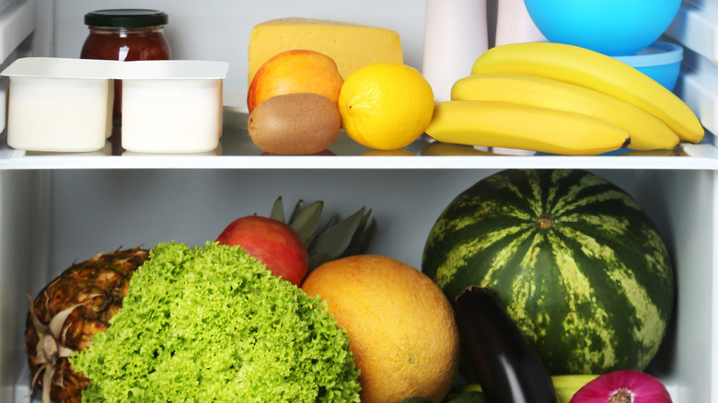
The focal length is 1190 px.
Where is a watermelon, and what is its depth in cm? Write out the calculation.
Pixel: (560, 265)
Edge pixels: (451, 202), (665, 326)
Size in the image = √((665 - 451)² + (326 - 202)²) = 247 px
Real size ≈ 19.8 cm
Depth = focal length × real size / size in the image = 1190 × 19.8 / 247 = 95.4 cm
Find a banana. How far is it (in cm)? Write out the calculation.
Pixel: (593, 79)
Edge pixels: (492, 48), (701, 125)
Size in the image = √((701 - 492)² + (125 - 48)²) = 223 px
Real size ≈ 16.6 cm
Depth = focal length × real size / size in the image = 1190 × 16.6 / 223 = 88.6 cm
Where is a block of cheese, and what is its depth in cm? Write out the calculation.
Pixel: (323, 41)
Edge pixels: (249, 40), (400, 45)
Size in the image = √((400 - 249)² + (45 - 40)²) = 151 px
Real size ≈ 12.7 cm
Depth = focal length × real size / size in the image = 1190 × 12.7 / 151 = 100.1 cm
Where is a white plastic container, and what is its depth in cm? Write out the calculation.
Pixel: (172, 107)
Edge pixels: (122, 122), (221, 91)
Size in the image = √((221 - 122)² + (122 - 91)²) = 104 px
Real size ≈ 7.4 cm
Depth = focal length × real size / size in the image = 1190 × 7.4 / 104 = 84.7 cm
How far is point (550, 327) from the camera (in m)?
0.938
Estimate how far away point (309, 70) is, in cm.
89.3
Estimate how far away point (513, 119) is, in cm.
86.3
